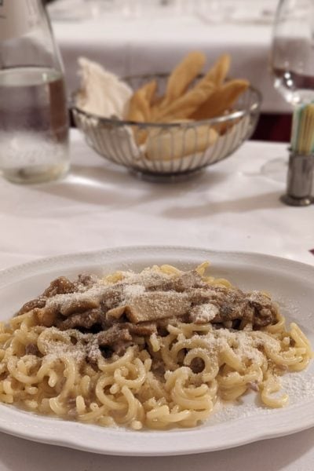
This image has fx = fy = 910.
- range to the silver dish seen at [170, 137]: 98.3 centimeters
